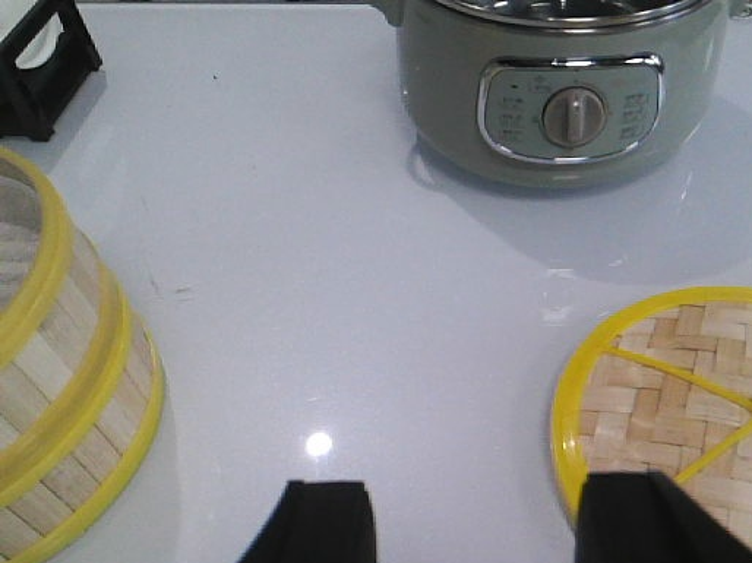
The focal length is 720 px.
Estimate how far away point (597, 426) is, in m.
0.394
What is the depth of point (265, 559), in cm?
9.1
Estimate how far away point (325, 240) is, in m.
0.529
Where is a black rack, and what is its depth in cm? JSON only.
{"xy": [34, 94], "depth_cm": 59.8}
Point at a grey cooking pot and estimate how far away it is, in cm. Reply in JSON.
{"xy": [553, 94], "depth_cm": 46.0}
